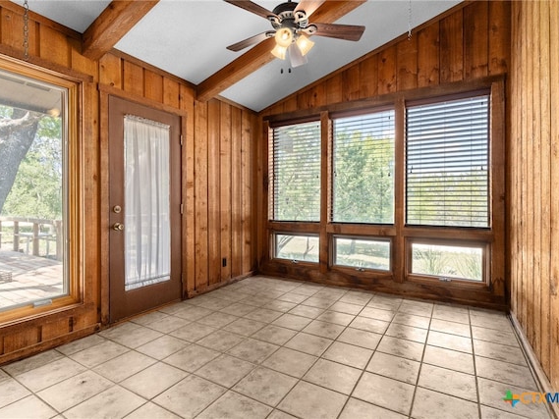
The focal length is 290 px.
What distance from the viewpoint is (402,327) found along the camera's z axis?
9.24 ft

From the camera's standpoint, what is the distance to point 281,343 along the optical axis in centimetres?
245

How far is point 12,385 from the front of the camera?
1.85 meters

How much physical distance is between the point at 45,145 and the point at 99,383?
6.33 feet

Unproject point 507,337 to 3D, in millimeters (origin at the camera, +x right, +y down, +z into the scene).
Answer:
(2042, 1147, 2619)

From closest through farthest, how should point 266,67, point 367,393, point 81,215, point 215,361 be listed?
point 367,393, point 215,361, point 81,215, point 266,67

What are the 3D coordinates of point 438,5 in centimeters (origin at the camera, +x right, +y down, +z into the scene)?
(180, -232, 328)

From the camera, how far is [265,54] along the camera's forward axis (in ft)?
9.99

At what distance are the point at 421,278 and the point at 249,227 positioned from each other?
8.61 ft

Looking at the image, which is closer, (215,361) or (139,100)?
(215,361)

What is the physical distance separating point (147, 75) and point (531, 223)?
12.7ft

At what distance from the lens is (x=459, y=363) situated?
219 centimetres

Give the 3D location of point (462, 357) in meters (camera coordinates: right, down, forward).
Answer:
(1.42, 1.16, 2.27)

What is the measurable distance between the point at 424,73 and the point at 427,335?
3028 mm

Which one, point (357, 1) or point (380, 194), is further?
point (380, 194)

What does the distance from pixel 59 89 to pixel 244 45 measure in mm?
1661

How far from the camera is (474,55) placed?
3339 millimetres

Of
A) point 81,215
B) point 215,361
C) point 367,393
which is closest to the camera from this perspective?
point 367,393

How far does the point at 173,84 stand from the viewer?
340 centimetres

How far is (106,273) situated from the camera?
2.72 m

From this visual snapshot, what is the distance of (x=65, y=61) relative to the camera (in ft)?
7.96

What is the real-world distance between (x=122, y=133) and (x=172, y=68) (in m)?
1.01

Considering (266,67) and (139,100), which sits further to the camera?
(266,67)
